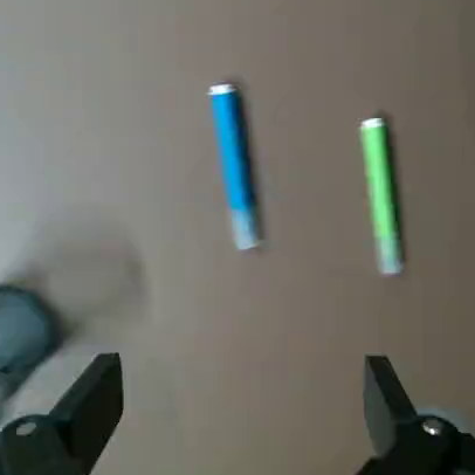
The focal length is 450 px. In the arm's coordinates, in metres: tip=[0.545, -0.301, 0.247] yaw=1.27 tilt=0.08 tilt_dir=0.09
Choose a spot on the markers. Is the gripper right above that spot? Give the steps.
Markers: at (235, 166)
Spot straight below the gripper: (252, 216)
Offset right in the picture ≈ -0.013 m
Offset up in the picture ≈ 0.042 m
Picture right, in the arm's axes = (cos(yaw), sin(yaw)) = (cos(1.27), sin(1.27)) = (0.296, 0.955)
Picture up, in the arm's axes = (-sin(yaw), cos(yaw)) = (-0.955, 0.296)
Move = offset right × picture right + offset up × picture up = -0.013 × (0.296, 0.955) + 0.042 × (-0.955, 0.296) = (-0.044, 0.000) m
Target = tip + move = (0.545, -0.301) + (-0.044, 0.000) = (0.501, -0.301) m
Distance to move = √((-0.044)² + 0.000²) = 0.044 m
Lined up (within 0.02 m)? 0.044 ≥ 0.02, so no
